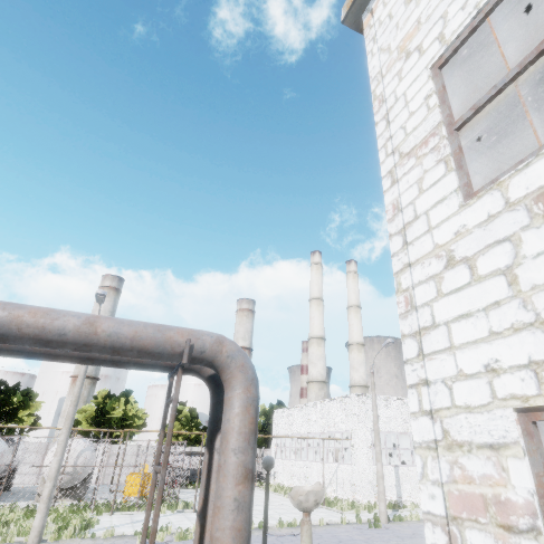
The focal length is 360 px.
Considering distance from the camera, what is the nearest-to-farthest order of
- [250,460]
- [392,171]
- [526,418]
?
[526,418] → [392,171] → [250,460]

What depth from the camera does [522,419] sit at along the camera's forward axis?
255 cm

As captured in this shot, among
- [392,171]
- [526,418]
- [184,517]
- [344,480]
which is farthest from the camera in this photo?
[344,480]

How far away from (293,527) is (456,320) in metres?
20.8

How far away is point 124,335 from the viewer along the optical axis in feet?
18.3

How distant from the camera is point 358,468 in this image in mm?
27664

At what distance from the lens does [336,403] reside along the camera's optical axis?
32167 mm

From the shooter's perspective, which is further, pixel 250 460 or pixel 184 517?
pixel 184 517

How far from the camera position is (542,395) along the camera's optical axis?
241cm

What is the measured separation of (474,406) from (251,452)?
3735 mm

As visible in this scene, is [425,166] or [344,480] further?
[344,480]

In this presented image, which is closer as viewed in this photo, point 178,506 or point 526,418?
point 526,418

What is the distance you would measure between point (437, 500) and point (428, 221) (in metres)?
2.64

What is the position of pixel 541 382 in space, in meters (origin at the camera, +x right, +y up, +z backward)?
(1.90, -0.77, -2.43)

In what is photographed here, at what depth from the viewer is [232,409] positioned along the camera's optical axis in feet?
19.0

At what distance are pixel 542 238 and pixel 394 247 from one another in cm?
177

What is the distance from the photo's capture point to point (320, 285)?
56429 millimetres

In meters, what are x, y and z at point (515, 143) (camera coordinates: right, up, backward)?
(4.53, 2.39, -6.28)

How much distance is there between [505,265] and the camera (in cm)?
285

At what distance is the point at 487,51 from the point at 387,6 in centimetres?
289

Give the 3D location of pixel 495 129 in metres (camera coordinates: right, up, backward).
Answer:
(4.09, 2.61, -6.20)

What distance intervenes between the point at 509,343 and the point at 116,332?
199 inches

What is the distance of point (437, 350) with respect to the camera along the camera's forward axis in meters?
3.36
